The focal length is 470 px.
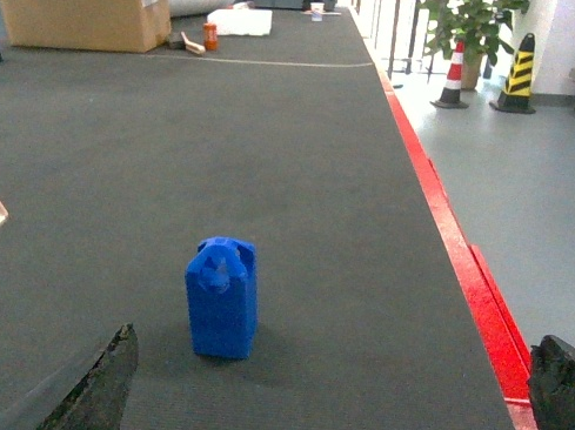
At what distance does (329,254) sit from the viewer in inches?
20.07

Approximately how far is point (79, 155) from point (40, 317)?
0.400 m

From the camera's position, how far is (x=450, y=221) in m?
0.589

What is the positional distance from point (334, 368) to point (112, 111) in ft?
2.550

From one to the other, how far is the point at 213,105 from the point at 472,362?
2.580 feet

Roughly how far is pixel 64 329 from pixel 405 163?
55.4 cm

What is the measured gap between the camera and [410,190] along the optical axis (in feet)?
2.185

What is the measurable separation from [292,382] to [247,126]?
628 millimetres

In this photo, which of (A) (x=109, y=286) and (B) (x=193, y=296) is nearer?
(B) (x=193, y=296)

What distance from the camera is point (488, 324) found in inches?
16.24

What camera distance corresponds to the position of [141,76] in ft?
3.954

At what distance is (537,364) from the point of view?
8.3 cm

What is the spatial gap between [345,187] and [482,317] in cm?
29.9

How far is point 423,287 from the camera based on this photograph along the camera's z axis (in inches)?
18.09

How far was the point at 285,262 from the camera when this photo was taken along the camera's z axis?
49.3cm

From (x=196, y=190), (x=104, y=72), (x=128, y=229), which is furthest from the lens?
(x=104, y=72)

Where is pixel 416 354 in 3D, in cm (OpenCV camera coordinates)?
(10.4, 11.3, 37.9)

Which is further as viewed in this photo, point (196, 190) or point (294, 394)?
point (196, 190)

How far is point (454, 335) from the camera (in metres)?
0.399

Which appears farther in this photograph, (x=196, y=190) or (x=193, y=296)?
(x=196, y=190)

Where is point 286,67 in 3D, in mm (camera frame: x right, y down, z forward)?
(-3, -427, 1360)

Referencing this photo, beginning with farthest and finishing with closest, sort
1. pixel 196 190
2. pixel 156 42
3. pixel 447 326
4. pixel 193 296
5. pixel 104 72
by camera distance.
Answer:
pixel 156 42 > pixel 104 72 > pixel 196 190 > pixel 447 326 > pixel 193 296

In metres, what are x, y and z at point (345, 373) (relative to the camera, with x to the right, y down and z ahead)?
(0.044, 0.121, 0.359)
